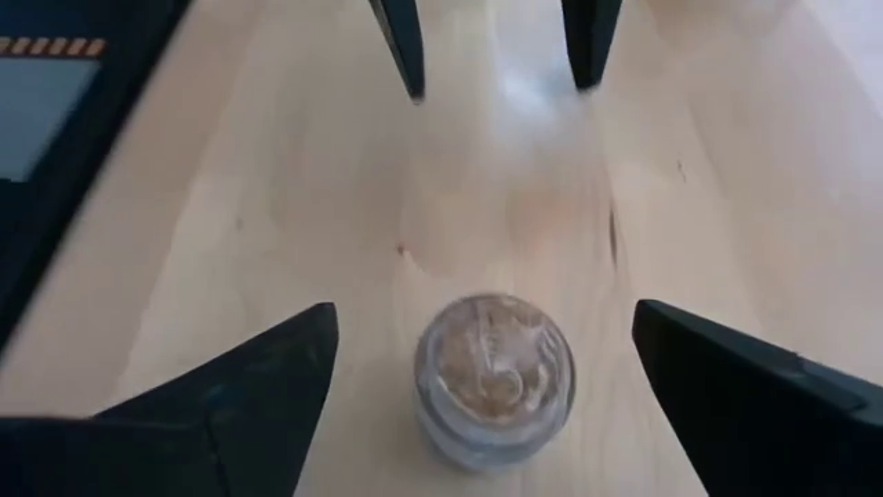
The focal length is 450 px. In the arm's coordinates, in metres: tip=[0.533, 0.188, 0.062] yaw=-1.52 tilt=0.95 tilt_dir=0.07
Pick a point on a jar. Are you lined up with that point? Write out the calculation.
Jar: pixel (495, 362)
Where the gripper would land if lowered straight down: (484, 326)
Error right in the image ≈ 0.003 m
Error up in the image ≈ -0.008 m
Image right, in the arm's axes = (cos(yaw), sin(yaw)) = (cos(-1.52), sin(-1.52)) = (0.051, -0.999)
Image up, in the arm's axes = (-sin(yaw), cos(yaw)) = (0.999, 0.051)
Move = error right × image right + error up × image up = 0.003 × (0.051, -0.999) + (-0.008) × (0.999, 0.051) = (-0.008, -0.003) m
Target = tip + move = (0.533, 0.188) + (-0.008, -0.003) = (0.525, 0.185) m
Distance to move = √((-0.008)² + (-0.003)²) = 0.009 m
Lined up (within 0.02 m)? 0.009 < 0.02, so yes
